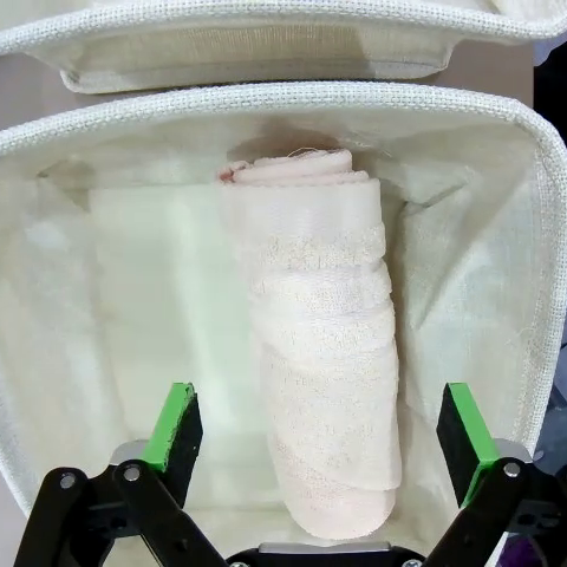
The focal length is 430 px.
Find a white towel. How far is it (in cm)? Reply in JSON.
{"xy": [305, 215], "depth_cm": 15.7}
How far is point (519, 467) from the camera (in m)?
0.094
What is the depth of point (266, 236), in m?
0.161
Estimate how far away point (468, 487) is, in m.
0.102
